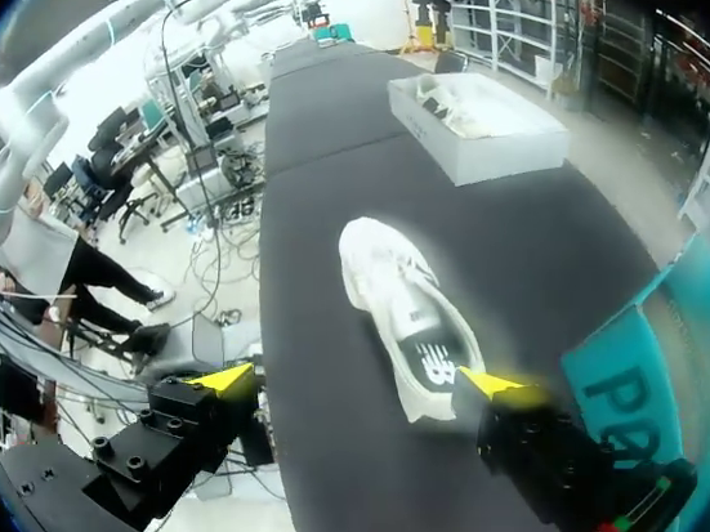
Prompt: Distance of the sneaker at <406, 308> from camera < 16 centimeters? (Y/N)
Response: N

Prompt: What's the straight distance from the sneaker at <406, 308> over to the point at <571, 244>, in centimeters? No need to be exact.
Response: 32 centimeters

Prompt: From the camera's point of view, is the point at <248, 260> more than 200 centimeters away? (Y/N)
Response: N

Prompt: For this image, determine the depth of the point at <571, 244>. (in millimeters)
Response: 342 millimeters

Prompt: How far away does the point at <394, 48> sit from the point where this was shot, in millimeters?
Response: 3594 millimeters

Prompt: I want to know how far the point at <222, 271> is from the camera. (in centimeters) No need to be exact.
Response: 150 centimeters

